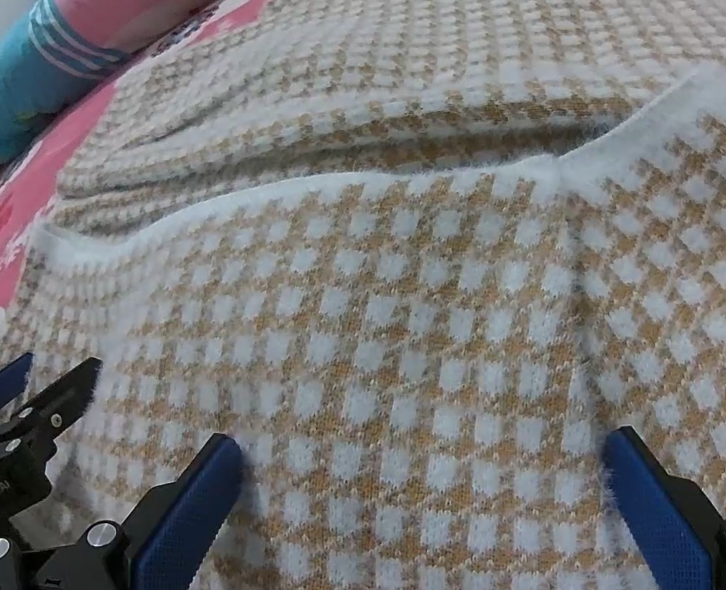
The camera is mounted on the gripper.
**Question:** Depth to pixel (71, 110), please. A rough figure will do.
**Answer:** It's about 24 in away.

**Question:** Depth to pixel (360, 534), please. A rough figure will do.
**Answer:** It's about 4 in away.

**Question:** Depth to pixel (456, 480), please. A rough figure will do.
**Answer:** It's about 4 in away.

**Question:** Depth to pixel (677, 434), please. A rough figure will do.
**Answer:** It's about 3 in away.

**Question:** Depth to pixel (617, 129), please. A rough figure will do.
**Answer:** It's about 4 in away.

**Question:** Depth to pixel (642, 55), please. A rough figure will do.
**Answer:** It's about 5 in away.

